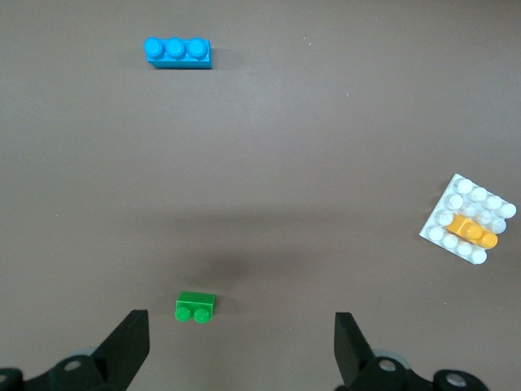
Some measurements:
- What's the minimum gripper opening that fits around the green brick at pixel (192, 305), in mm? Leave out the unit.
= 62
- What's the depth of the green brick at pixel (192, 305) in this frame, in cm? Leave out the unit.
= 53.8
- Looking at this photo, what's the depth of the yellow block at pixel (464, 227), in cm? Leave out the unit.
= 53.2
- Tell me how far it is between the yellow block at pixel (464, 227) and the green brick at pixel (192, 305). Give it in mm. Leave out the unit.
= 482
